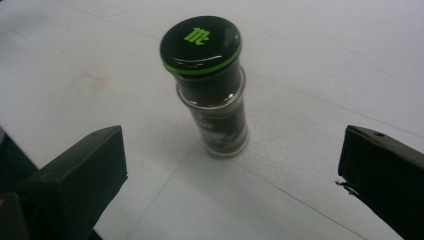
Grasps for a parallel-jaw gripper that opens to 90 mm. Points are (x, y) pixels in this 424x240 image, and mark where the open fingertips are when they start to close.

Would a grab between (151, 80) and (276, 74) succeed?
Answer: Yes

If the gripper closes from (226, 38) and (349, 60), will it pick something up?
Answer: No

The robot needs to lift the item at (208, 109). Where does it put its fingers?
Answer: [[159, 95], [261, 66]]

